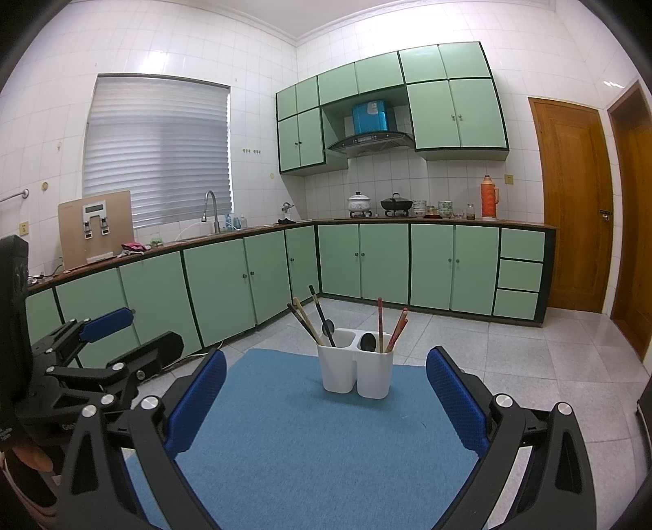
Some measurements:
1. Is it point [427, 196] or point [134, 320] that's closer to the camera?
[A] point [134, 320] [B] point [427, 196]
A
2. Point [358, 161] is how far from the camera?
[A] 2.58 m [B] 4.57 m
A
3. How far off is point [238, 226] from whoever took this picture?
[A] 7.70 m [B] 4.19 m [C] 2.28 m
C
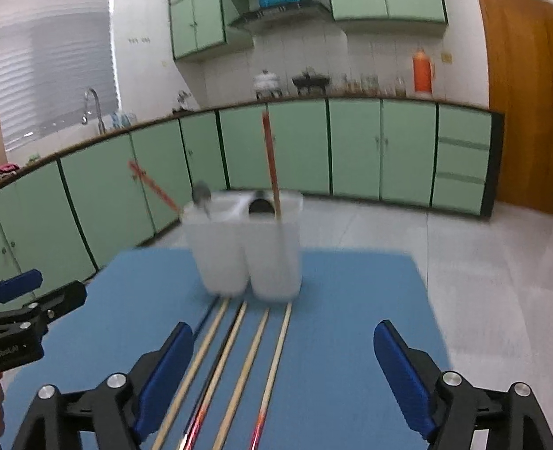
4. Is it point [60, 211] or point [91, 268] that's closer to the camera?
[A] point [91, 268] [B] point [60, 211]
B
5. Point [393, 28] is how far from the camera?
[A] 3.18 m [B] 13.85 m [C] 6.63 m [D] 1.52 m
D
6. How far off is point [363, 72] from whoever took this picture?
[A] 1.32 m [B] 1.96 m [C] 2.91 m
B
